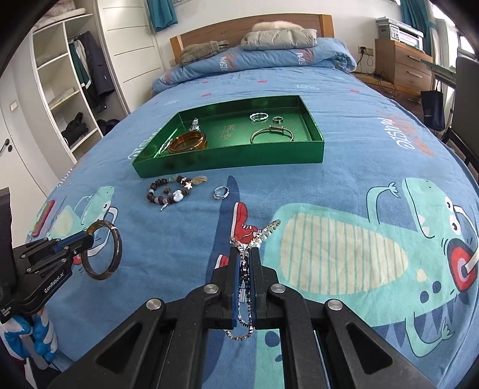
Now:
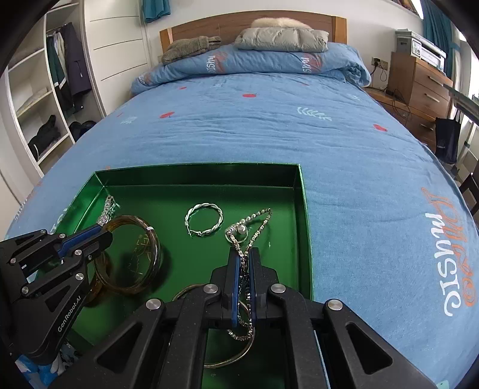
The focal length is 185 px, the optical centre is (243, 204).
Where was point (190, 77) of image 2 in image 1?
[206, 76]
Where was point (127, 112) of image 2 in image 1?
[163, 100]
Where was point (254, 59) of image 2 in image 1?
[258, 57]
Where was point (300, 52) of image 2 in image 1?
[295, 49]
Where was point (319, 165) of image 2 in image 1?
[311, 103]
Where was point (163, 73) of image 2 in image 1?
[182, 73]
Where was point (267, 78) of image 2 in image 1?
[271, 71]
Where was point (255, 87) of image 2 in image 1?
[264, 77]
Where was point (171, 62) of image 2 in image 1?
[188, 64]
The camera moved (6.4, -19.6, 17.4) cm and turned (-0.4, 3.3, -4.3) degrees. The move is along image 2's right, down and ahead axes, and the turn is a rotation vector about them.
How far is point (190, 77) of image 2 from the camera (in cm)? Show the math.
In image 1: (206, 76)
Lens distortion: too large to triangulate
Depth ≈ 92.9 cm
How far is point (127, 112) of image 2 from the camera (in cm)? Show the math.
In image 1: (163, 100)
Lens distortion: too large to triangulate
Depth ≈ 58.4 cm
